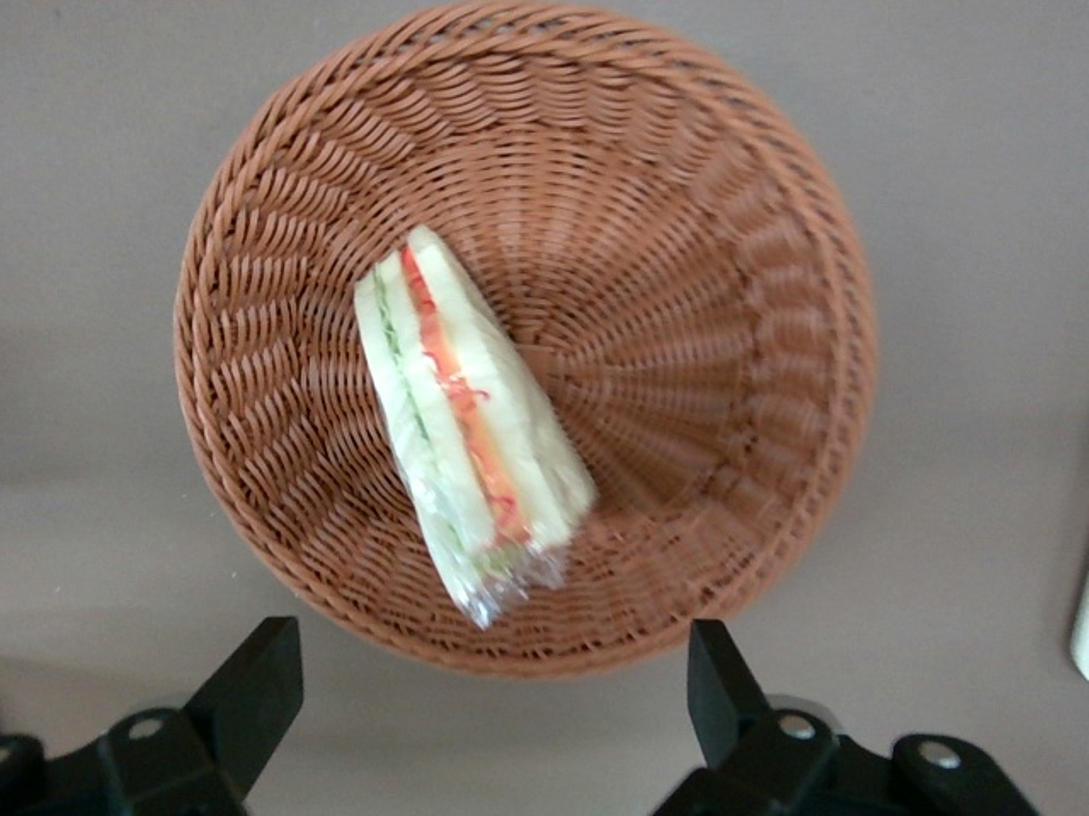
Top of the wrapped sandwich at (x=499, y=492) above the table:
128mm.
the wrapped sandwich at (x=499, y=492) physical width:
61mm.
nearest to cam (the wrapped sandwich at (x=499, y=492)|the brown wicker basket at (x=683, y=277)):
The wrapped sandwich.
